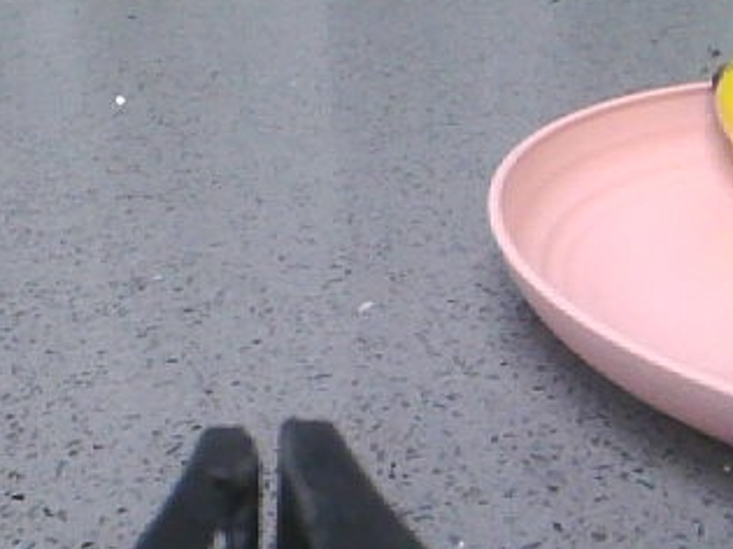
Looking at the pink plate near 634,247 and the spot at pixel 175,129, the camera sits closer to the pink plate near 634,247.
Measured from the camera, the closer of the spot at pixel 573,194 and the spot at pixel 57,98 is the spot at pixel 573,194.
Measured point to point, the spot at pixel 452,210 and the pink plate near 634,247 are 6 centimetres apart.
